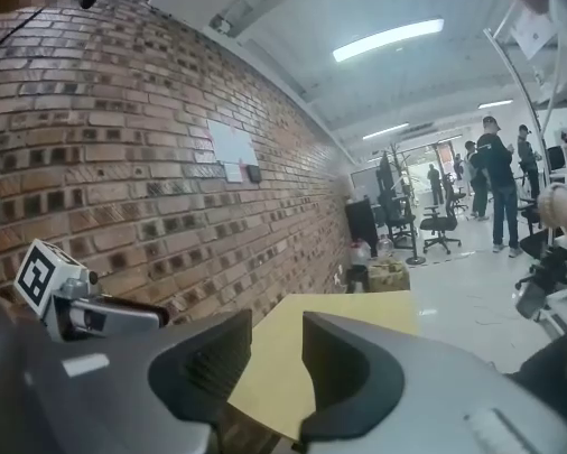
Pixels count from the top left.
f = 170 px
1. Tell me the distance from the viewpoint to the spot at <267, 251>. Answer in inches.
~33.2 inches.
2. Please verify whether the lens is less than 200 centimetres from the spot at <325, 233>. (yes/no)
Yes.
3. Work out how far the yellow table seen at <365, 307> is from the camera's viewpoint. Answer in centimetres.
~58.5 centimetres.
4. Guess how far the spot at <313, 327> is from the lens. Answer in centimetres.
~9.4 centimetres.
